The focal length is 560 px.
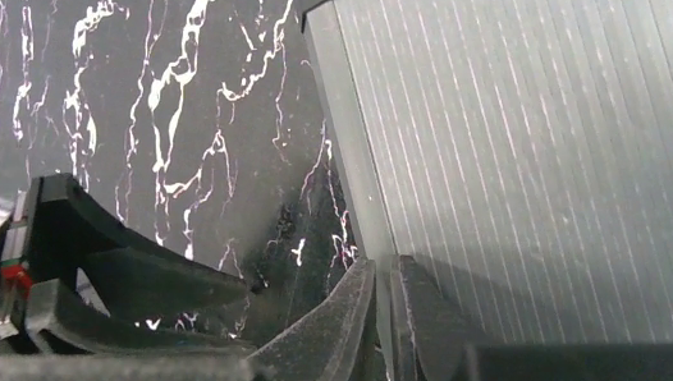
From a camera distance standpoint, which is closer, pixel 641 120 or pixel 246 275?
pixel 641 120

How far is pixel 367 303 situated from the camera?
0.121 metres

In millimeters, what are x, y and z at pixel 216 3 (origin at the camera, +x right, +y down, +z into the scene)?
(-71, -113, 344)

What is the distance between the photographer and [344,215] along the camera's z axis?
0.964ft

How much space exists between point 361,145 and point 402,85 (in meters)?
0.021

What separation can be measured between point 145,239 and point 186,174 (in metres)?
0.075

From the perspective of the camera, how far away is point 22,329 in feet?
0.757

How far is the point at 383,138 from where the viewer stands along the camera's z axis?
153 millimetres

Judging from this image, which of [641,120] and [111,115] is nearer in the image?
[641,120]

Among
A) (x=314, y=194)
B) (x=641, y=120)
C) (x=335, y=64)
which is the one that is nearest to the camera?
(x=641, y=120)

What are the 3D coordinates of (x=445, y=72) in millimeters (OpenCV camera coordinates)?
(28, -30, 139)

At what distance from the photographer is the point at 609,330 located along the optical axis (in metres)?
0.118

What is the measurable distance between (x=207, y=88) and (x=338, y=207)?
124 millimetres

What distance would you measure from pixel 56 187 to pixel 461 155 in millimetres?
213

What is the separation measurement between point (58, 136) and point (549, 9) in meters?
0.455

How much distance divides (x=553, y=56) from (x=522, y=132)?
0.018 m

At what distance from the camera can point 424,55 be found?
5.61 inches

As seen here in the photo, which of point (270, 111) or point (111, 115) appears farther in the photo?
point (111, 115)

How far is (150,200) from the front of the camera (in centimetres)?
40.6

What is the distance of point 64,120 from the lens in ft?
1.552

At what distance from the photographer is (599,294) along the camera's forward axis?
0.388 ft

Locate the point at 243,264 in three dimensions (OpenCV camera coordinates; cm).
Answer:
(-5.6, 4.5, 34.8)

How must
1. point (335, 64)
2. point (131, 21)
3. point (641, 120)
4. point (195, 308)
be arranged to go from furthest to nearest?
point (131, 21), point (195, 308), point (335, 64), point (641, 120)
